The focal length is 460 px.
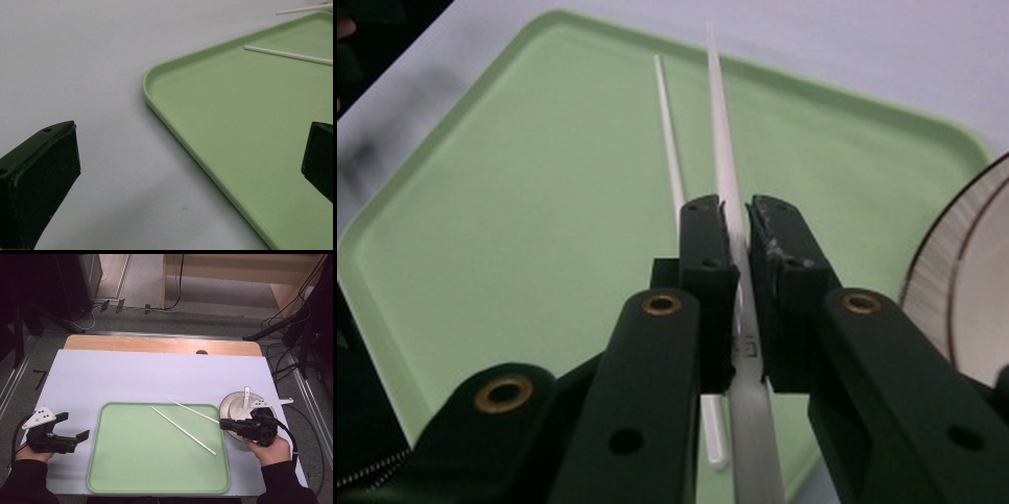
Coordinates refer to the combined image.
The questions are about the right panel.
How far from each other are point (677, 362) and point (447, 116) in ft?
1.286

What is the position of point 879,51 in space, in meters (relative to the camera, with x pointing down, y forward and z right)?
(-0.102, 0.222, 0.105)

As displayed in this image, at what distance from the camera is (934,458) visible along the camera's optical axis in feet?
0.148

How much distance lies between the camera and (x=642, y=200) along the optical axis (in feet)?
0.826

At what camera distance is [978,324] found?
10.1 cm

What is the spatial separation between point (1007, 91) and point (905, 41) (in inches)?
2.30

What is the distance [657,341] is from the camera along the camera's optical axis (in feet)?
0.221

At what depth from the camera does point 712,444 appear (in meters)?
0.175

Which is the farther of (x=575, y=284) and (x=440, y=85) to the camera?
(x=440, y=85)

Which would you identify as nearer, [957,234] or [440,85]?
[957,234]

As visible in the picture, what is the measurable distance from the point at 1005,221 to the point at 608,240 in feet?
0.614

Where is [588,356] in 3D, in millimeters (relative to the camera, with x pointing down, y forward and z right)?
(50, 225, -41)

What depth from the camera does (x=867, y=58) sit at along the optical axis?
224 millimetres

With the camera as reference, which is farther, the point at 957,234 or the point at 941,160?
the point at 941,160

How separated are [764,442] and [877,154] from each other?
0.155 metres

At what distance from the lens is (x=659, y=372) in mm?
61

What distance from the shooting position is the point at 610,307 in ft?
0.754
